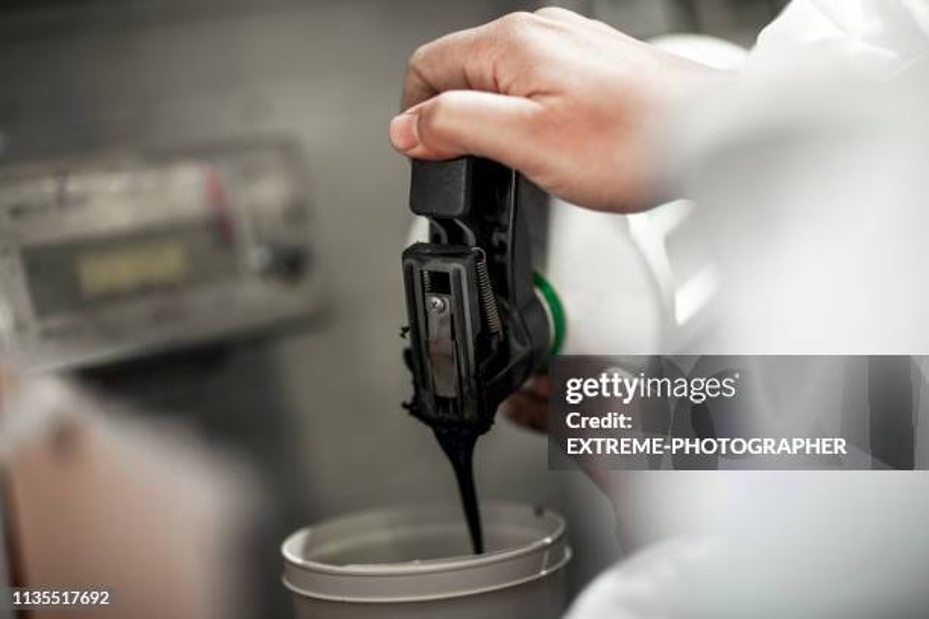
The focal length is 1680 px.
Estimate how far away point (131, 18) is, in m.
1.094
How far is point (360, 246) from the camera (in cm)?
117.6
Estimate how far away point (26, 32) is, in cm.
106.1
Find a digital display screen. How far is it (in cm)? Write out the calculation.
Pixel: (125, 267)
Edges: (28, 282), (234, 249)
Apparent size = √((234 - 28)² + (282 - 249)²) = 209 px
Real size ≈ 13.0 cm
Distance from the camera = focal length × real size / apparent size = 1680 × 13.0 / 209 = 104.5 cm
